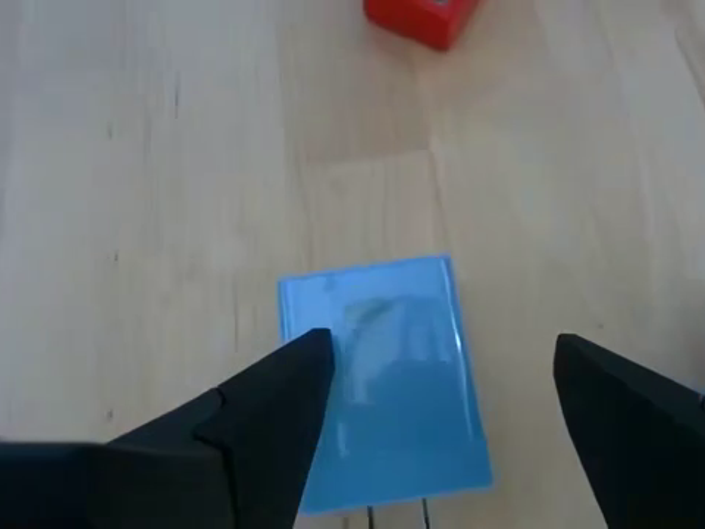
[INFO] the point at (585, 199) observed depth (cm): 13.9
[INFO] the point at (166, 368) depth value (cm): 13.9
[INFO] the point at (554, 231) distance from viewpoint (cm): 13.8
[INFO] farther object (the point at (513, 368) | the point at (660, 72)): point at (660, 72)
